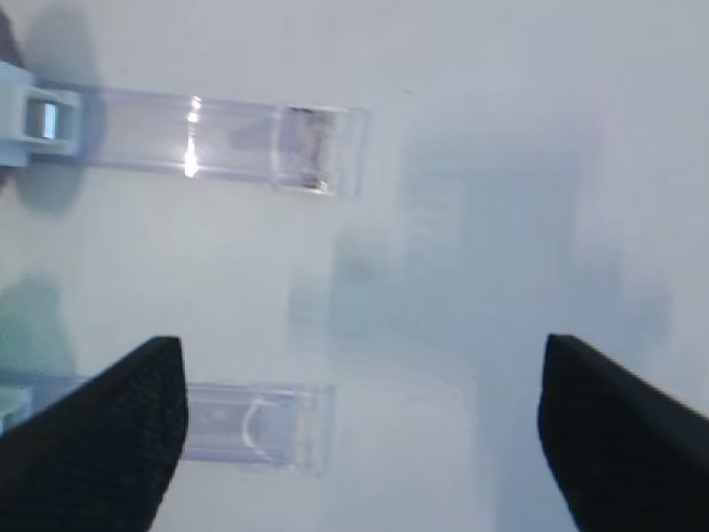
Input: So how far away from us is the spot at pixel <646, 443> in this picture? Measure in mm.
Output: 83mm
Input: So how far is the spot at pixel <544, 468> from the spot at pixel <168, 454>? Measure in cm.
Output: 20.7cm
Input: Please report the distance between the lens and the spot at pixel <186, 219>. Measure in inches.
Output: 9.9in
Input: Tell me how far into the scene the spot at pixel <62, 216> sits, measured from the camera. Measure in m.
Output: 0.251m
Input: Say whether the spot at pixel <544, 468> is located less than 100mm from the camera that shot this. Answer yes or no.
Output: no
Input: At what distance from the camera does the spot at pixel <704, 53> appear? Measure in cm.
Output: 25.1cm
